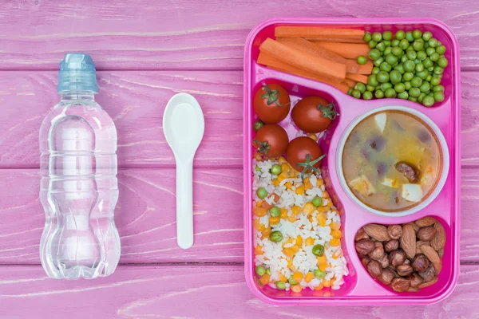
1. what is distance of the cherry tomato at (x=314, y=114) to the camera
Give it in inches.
I'd estimate 22 inches.
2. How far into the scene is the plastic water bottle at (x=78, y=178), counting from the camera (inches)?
23 inches, roughly.
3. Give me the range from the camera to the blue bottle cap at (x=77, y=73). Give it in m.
0.55 meters.
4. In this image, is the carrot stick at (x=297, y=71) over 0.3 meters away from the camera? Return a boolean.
True
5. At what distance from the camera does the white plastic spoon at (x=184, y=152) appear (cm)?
Depth: 58 centimeters.
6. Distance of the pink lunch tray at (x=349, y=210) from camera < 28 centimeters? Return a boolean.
False
